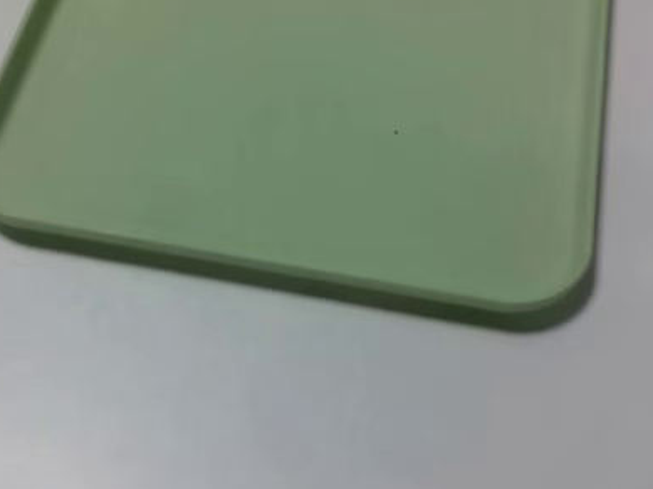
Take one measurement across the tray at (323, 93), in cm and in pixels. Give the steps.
Actual span ~ 26.1 cm
Opposite edges: (3, 68), (603, 105)
Span in the image = sqrt((603 - 3)**2 + (105 - 68)**2) = 601 px
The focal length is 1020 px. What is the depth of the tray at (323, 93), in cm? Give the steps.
Depth = focal length * actual span / span in the image = 1020 * 26.1 / 601 = 44.3 cm
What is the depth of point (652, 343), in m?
0.388
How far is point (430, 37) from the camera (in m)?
0.468
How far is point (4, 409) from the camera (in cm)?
37.3
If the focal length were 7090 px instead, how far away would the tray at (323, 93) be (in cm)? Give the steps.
Depth = focal length * actual span / span in the image = 7090 * 26.1 / 601 = 307.9 cm
